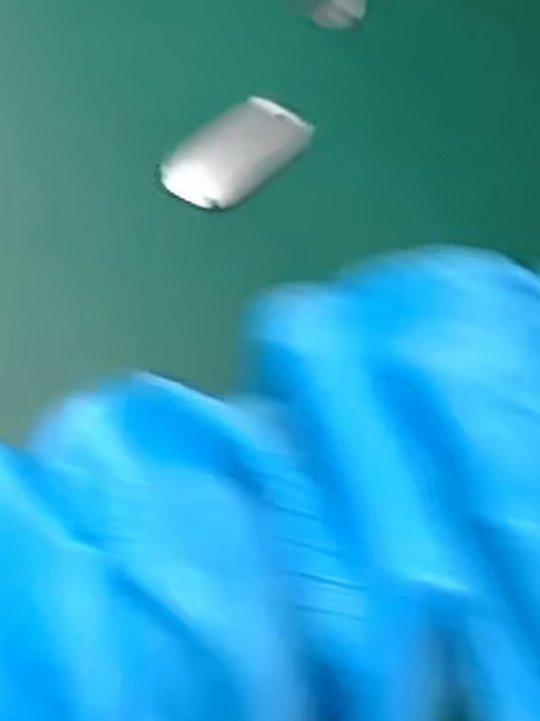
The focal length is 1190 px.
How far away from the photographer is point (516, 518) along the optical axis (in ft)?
0.750

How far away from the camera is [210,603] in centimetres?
25.1

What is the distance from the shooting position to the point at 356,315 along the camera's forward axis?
255 millimetres

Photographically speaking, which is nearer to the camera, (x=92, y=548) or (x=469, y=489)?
(x=469, y=489)

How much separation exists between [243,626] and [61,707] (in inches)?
1.50

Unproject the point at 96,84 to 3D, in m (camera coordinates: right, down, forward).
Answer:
(-0.088, -0.139, 0.590)

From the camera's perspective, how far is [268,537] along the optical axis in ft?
0.814

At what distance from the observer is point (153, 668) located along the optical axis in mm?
251

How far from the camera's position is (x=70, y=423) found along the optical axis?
0.283 metres

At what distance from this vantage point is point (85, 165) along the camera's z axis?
60.5 cm

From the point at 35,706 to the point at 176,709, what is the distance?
0.030m

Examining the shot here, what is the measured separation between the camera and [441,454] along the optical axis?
0.232m

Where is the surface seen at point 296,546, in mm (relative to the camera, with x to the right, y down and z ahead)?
(5, 36, 244)

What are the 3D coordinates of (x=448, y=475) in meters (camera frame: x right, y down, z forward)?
(0.033, 0.021, 0.231)

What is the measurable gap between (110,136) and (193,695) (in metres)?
0.394

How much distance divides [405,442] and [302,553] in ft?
0.100

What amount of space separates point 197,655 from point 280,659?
1.7cm

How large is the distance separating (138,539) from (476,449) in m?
0.075

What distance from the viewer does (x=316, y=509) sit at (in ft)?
0.796

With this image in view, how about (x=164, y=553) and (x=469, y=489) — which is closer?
(x=469, y=489)
